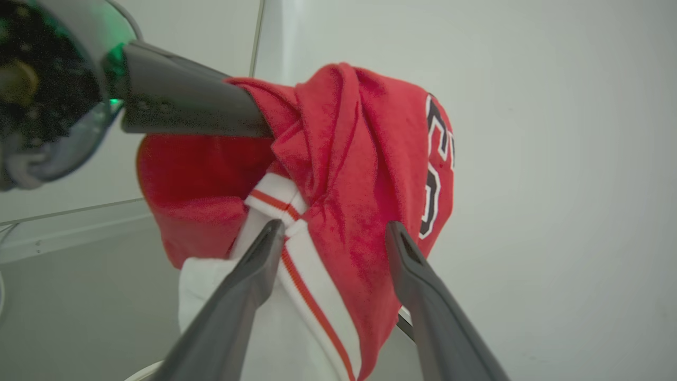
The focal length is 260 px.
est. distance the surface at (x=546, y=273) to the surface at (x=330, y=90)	59.7 centimeters
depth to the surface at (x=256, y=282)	8.1 centimeters
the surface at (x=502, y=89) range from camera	48.8 centimeters
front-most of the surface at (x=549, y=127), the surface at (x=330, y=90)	the surface at (x=330, y=90)
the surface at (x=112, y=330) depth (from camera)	43.0 centimeters
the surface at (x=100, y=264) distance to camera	54.4 centimeters
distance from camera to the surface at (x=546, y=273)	49.9 centimeters
